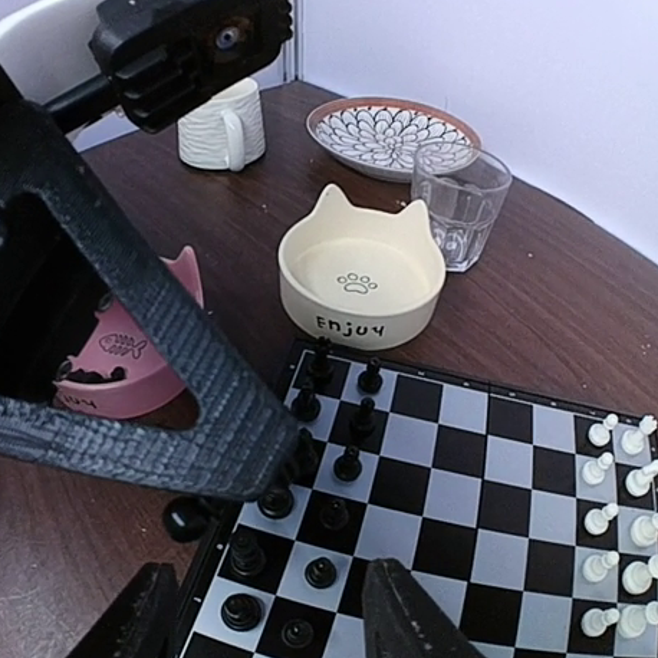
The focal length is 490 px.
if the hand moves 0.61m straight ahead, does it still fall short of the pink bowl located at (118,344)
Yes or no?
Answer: no
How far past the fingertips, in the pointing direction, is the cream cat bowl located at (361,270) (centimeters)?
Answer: Around 31.3cm forward.
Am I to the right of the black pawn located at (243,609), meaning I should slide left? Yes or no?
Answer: yes
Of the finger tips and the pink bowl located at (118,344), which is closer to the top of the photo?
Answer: The pink bowl located at (118,344) is nearer the top of the photo than the finger tips.
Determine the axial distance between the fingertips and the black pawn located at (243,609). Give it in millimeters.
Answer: Roughly 72mm.
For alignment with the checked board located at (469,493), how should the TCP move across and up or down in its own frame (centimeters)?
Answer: Shift 11.4cm right and 10.1cm down.
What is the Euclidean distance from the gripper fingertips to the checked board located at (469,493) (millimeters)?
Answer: Approximately 199mm.
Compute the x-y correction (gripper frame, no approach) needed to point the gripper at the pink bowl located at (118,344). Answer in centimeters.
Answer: It's 10.8cm left and 6.3cm down.
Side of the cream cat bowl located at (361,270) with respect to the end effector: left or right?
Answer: Right!
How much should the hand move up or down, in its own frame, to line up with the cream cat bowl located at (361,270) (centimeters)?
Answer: The gripper should go 2.9cm down.
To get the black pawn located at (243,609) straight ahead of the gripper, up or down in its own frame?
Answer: Shift down.
